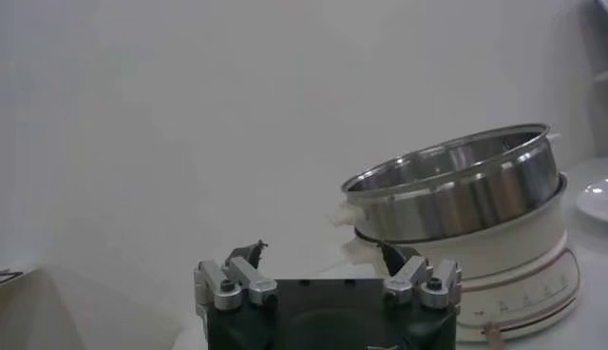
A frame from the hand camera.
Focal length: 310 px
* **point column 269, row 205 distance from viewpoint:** 714 mm
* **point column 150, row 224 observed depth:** 660 mm
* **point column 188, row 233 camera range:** 679 mm
